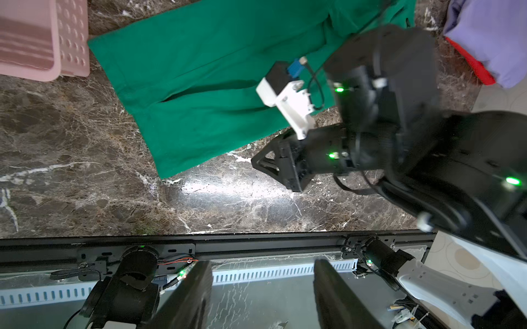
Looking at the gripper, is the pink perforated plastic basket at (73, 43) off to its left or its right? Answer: That's left.
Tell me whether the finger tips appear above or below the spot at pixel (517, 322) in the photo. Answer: In the photo, the finger tips are above the spot at pixel (517, 322).
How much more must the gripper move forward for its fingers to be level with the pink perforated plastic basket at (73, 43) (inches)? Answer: Still 8.1 inches.
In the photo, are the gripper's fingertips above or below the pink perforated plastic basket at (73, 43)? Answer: In the photo, the gripper's fingertips are below the pink perforated plastic basket at (73, 43).
